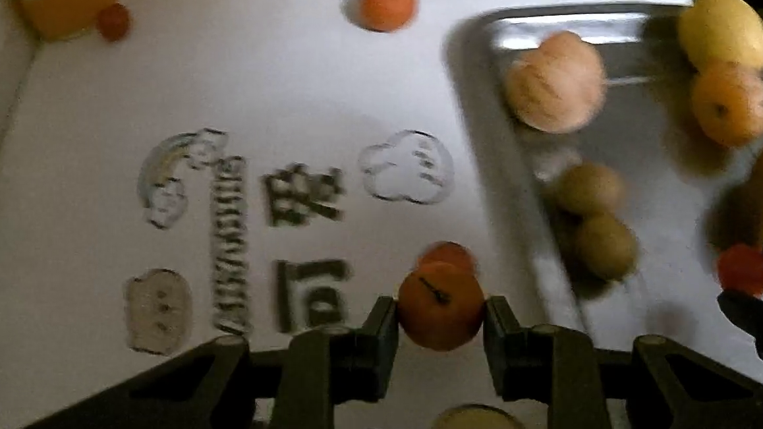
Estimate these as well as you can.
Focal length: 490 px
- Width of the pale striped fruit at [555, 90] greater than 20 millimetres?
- yes
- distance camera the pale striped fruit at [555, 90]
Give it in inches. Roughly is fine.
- around 8 inches
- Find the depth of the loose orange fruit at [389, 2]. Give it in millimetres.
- around 257 millimetres
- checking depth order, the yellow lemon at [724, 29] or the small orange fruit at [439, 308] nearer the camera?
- the small orange fruit
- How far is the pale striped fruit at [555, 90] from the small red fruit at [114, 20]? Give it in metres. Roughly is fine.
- around 0.27 metres
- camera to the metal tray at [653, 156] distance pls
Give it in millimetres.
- around 244 millimetres
